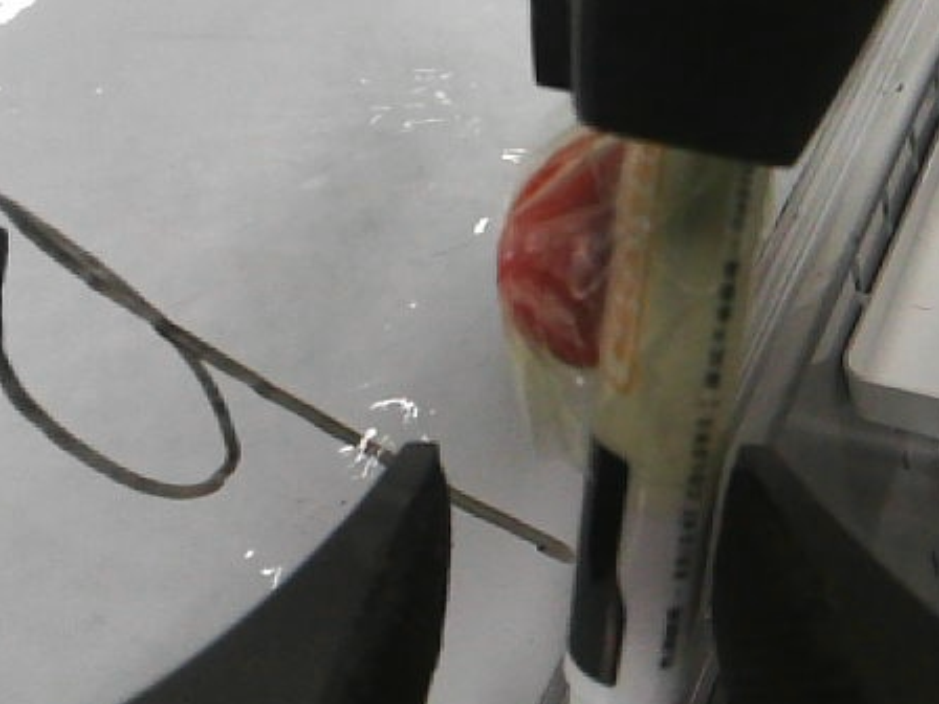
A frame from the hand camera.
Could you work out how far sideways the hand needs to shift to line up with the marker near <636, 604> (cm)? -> right 0.6 cm
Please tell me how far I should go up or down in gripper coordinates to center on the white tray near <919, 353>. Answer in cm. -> down 12.5 cm
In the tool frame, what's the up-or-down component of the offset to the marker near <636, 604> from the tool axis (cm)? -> down 0.9 cm
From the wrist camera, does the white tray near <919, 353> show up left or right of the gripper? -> right
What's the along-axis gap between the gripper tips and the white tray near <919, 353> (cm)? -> 27.8 cm
